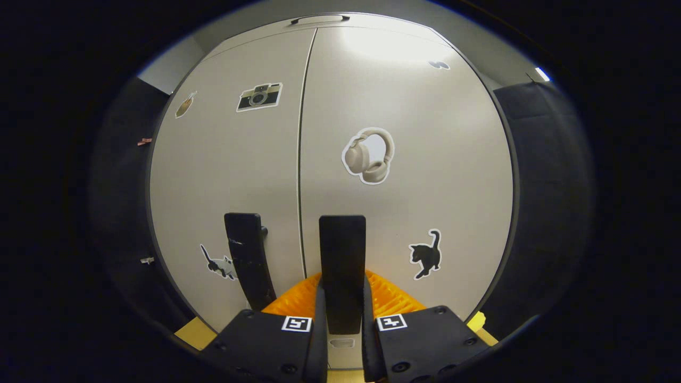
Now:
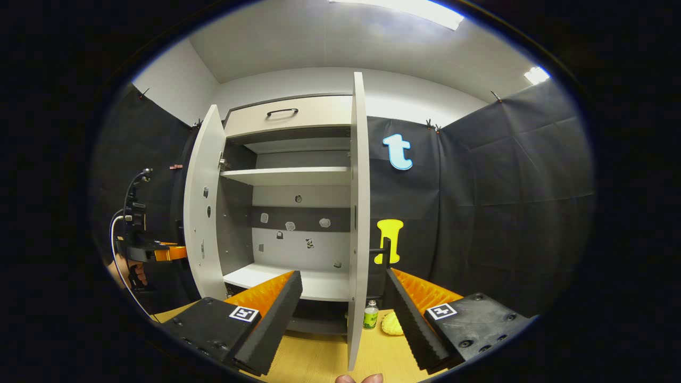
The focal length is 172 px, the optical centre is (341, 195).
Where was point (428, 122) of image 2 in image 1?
hidden
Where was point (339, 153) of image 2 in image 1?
hidden
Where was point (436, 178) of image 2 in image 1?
hidden
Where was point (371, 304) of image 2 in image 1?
hidden
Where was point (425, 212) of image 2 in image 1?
hidden
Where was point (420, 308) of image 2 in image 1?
on the gripper
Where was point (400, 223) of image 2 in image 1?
hidden
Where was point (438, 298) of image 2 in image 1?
on the gripper
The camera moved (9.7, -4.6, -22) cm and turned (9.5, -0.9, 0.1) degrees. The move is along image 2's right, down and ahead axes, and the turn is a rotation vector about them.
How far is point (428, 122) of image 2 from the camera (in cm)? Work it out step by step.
In image 1: hidden, so can't triangulate
Depth ≈ 106.5 cm
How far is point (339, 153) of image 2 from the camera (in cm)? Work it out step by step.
In image 1: hidden, so can't triangulate
Depth ≈ 72.8 cm
